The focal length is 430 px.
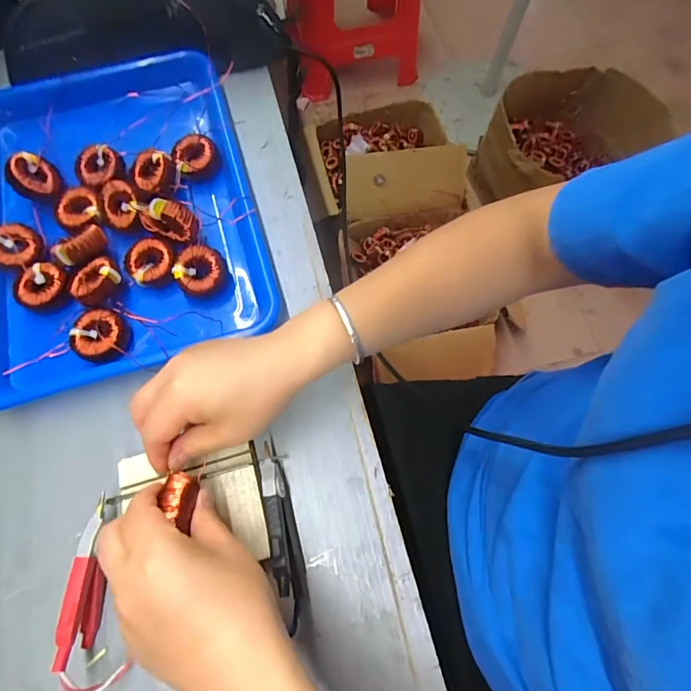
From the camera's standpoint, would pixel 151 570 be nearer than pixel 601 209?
Yes

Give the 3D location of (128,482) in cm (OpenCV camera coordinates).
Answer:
(-15.8, 10.0, 30.2)

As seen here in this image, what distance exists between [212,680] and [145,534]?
0.072 meters

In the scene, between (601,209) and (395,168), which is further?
(395,168)

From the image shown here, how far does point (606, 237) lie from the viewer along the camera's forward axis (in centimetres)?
24.4

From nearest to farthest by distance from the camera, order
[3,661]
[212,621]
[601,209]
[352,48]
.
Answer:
[212,621]
[601,209]
[3,661]
[352,48]

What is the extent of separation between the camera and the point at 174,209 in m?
0.350

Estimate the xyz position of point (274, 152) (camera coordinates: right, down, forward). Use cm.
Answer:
(-7.2, -19.5, 42.6)

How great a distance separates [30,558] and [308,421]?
0.224 m

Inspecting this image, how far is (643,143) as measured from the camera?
1222 millimetres

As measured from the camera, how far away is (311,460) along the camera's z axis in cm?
32.9

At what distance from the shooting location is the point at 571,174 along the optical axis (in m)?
1.120

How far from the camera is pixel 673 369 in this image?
19.1 centimetres

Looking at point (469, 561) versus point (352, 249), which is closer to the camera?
point (469, 561)

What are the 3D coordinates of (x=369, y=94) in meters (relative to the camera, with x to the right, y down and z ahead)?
(0.073, -0.811, 1.373)

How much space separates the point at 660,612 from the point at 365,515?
0.592ft

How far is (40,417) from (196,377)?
18.2 cm

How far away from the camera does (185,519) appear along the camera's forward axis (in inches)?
9.71

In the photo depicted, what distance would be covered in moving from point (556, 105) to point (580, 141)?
0.164 m

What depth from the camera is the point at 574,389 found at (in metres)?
0.337

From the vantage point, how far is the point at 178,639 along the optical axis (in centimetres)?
19.4

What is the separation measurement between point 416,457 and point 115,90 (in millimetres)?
503

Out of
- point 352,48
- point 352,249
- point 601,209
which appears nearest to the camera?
point 601,209
